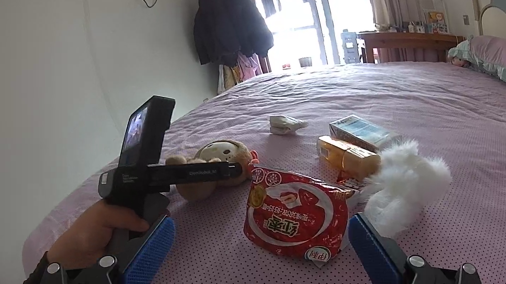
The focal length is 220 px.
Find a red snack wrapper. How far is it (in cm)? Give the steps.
Position in the image: (296, 218)
Edges: (285, 256), (306, 175)
Size in the image = √((306 − 285)² + (256 − 175)²) = 84 px
Real size ≈ 7.5 cm
Distance = focal length × real size / size in the image = 220 × 7.5 / 84 = 19.6 cm
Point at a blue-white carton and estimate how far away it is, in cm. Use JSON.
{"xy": [362, 129], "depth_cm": 28.6}
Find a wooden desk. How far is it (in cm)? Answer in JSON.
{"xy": [410, 41], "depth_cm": 141.5}
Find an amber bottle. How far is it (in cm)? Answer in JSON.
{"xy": [346, 154], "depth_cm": 23.4}
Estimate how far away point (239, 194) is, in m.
0.280
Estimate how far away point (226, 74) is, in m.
2.183
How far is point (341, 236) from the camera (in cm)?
16.3
